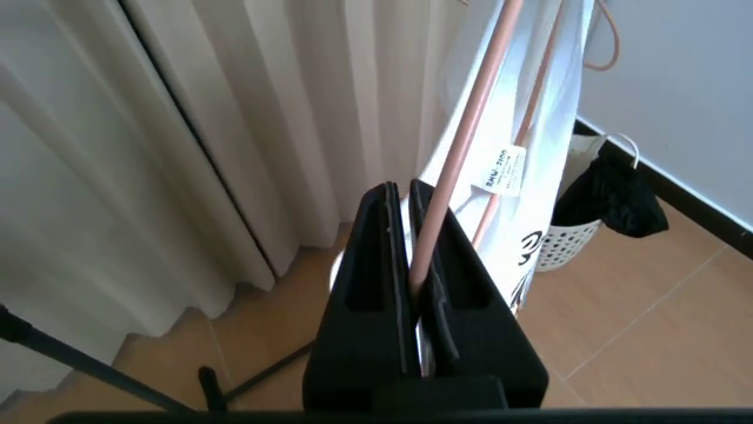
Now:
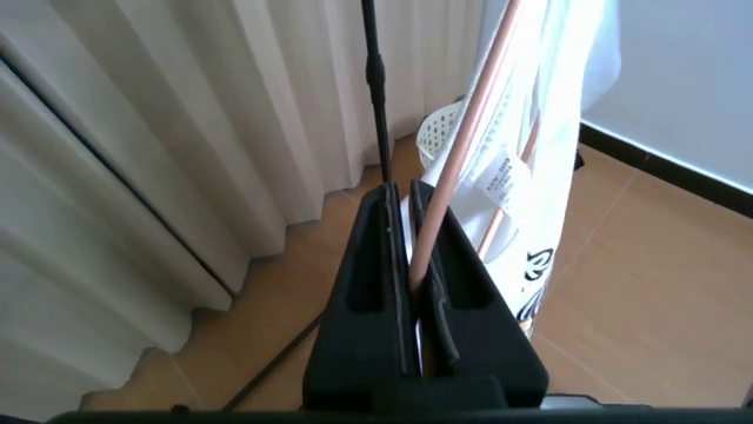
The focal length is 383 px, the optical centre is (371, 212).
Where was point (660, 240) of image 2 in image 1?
[741, 330]
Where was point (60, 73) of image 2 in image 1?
[176, 46]
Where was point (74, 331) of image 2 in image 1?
[134, 278]
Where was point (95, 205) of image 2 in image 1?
[177, 169]
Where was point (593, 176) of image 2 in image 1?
[673, 240]
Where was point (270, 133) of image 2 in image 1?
[346, 132]
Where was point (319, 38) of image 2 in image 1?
[415, 48]
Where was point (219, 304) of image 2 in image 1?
[263, 283]
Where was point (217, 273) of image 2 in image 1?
[267, 254]
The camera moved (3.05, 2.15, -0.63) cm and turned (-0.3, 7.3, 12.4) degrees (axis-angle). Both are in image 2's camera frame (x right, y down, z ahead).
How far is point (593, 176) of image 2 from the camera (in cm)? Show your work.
Match in image 1: (673, 240)
Lens distortion: small
With the camera's turn undone = (673, 240) rotated by (0.3, -7.3, -12.4) degrees = (600, 181)
Shift in x = 600 − 593 = 7 px, too small to triangulate
Estimated depth ≈ 149.4 cm
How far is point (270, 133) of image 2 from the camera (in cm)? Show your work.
Match in image 1: (346, 132)
Lens distortion: small
With the camera's turn undone = (346, 132) rotated by (0.3, -7.3, -12.4) degrees = (279, 141)
Shift in x = 279 − 270 = 9 px, too small to triangulate
Estimated depth ≈ 105.5 cm
